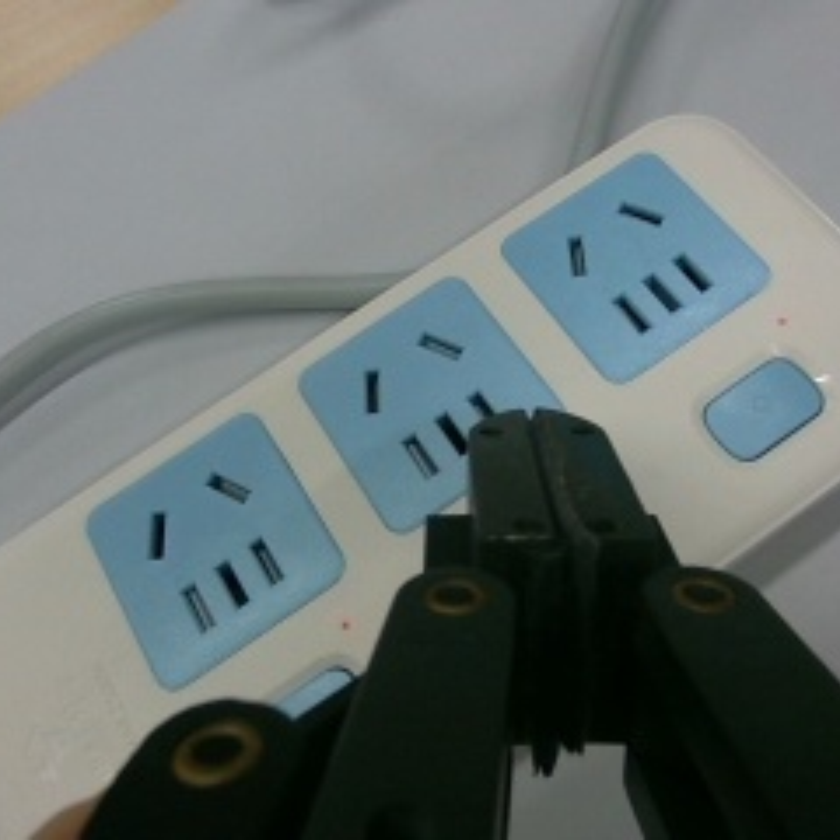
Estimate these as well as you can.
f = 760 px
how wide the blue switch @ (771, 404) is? 1.1 centimeters
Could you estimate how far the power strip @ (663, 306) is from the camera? 12.7 centimeters
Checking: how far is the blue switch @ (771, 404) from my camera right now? 11.9 centimeters
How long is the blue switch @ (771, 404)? 1.8 centimeters
